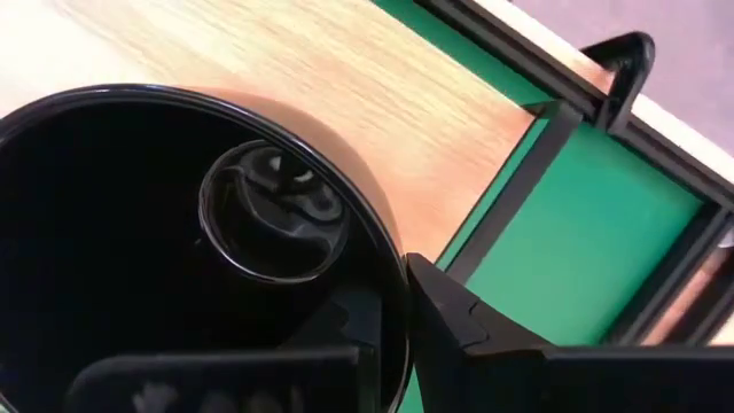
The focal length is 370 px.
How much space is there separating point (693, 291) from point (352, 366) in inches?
17.75

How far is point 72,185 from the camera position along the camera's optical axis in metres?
0.127

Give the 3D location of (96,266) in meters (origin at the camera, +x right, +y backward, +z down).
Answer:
(-0.103, -0.141, 0.023)

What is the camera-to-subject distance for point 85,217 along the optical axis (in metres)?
0.136

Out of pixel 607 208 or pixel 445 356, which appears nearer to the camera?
pixel 445 356

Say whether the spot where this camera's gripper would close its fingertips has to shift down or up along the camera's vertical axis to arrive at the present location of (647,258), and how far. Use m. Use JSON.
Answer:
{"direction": "down", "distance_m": 0.031}

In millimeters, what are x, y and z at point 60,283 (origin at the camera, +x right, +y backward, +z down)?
(-108, -130, 27)

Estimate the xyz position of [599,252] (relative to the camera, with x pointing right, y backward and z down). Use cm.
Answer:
(22.2, -35.1, 4.4)

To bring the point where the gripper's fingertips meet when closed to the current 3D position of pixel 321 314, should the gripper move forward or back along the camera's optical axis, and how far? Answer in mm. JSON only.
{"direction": "back", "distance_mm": 41}

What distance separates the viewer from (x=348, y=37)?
205mm

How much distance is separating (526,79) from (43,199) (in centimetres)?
32.9

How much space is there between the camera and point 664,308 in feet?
1.139

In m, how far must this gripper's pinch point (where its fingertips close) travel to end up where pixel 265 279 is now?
0.093

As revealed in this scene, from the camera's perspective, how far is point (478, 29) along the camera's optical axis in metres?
0.292

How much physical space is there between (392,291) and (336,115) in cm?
14.4

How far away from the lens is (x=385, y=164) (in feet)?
0.698

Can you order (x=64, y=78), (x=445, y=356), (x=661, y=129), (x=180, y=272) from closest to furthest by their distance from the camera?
1. (x=445, y=356)
2. (x=180, y=272)
3. (x=64, y=78)
4. (x=661, y=129)

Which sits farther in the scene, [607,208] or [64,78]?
[607,208]

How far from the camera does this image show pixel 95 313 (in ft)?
0.450

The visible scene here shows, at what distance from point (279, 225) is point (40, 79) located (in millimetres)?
164

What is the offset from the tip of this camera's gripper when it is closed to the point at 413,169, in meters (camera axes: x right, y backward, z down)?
(0.017, -0.105, -0.040)

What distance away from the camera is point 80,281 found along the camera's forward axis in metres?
0.136

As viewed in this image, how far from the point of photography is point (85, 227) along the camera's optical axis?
0.448ft

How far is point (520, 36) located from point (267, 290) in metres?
0.266

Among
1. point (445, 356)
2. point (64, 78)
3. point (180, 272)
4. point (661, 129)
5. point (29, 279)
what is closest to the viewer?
point (445, 356)

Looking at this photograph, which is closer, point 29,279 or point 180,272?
point 29,279

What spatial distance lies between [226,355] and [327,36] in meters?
0.202
